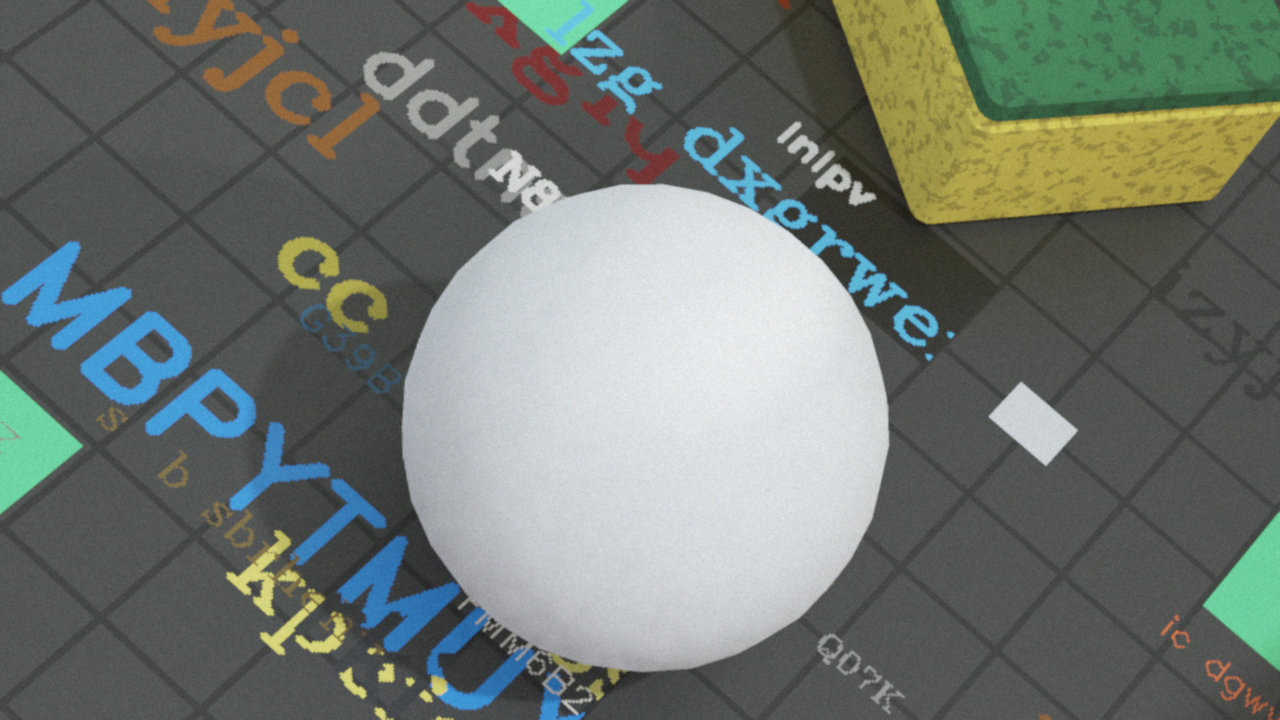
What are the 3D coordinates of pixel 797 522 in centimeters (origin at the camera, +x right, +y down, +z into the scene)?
(2.0, 2.1, 38.9)

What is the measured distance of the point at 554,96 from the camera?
0.482 meters

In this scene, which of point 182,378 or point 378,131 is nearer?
point 182,378

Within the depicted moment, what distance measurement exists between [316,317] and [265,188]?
23 millimetres

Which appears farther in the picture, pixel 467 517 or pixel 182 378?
pixel 182 378

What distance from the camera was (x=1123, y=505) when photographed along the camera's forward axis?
47.3 cm

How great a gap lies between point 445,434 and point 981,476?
109mm

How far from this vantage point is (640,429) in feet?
1.248

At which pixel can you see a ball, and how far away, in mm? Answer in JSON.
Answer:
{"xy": [644, 428], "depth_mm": 380}

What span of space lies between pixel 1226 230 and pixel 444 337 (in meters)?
0.169

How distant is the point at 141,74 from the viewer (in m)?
0.461

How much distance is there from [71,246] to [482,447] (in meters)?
0.087

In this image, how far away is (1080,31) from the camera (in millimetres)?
473

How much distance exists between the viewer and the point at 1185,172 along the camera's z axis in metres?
0.498

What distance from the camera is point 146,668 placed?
0.411m

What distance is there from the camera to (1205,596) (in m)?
0.468

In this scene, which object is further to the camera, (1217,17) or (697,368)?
(1217,17)

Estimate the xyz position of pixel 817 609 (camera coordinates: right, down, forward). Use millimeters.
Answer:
(26, 37, 447)
